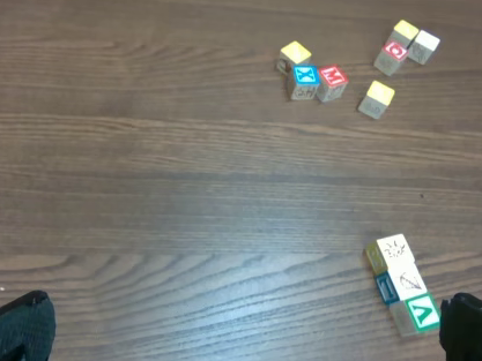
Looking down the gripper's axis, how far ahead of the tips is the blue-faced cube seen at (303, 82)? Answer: about 389 millimeters
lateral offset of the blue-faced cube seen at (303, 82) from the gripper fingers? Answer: 71 millimeters right
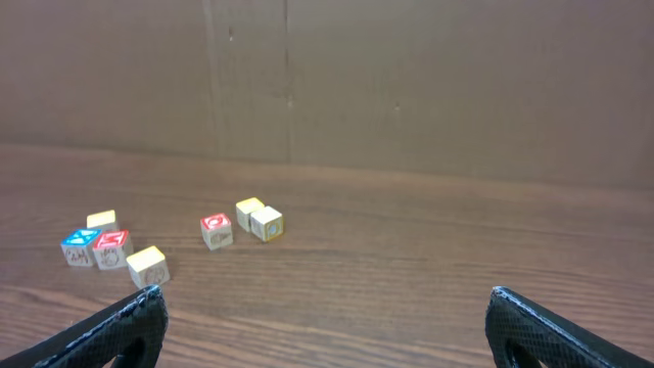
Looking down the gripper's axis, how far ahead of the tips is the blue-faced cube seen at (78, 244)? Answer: about 228 millimeters
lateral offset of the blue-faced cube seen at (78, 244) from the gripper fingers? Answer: 273 millimeters left
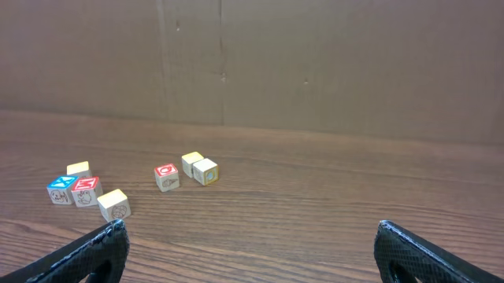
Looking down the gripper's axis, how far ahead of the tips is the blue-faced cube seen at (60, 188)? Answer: about 228 millimeters
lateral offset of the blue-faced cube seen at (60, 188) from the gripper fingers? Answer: 273 millimeters left
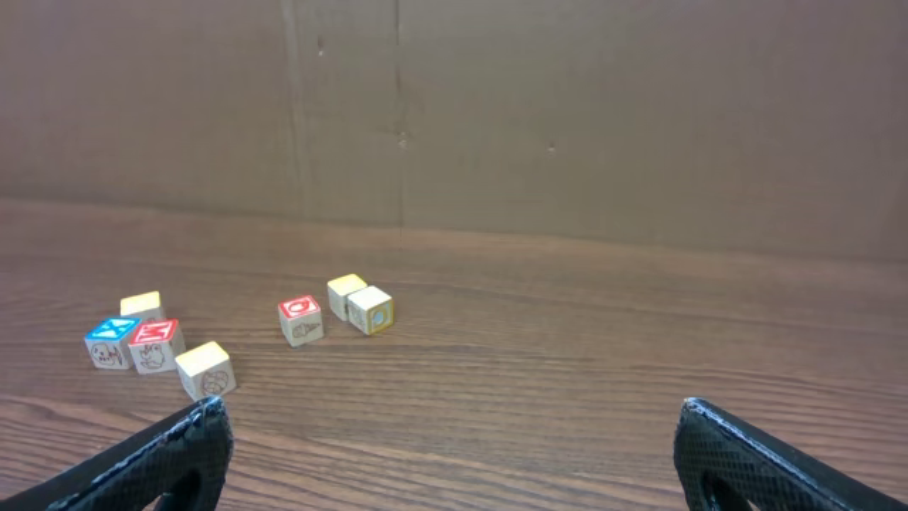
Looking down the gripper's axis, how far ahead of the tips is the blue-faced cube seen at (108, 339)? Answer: about 228 millimeters
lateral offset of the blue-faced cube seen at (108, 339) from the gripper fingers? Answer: 273 millimeters left
